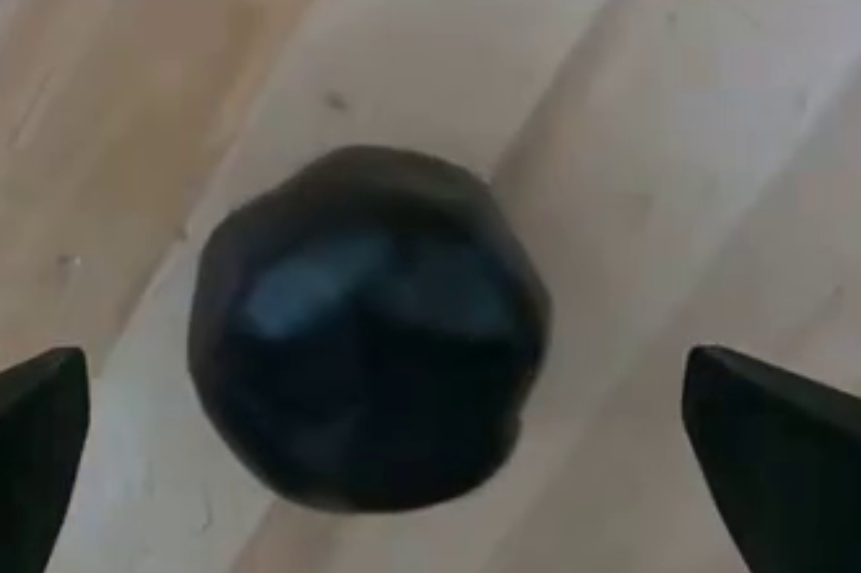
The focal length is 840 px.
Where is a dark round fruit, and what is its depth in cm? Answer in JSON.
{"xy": [369, 327], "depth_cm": 11.4}
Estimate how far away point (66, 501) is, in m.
0.100
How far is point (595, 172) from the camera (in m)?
0.155
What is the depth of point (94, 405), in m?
0.166
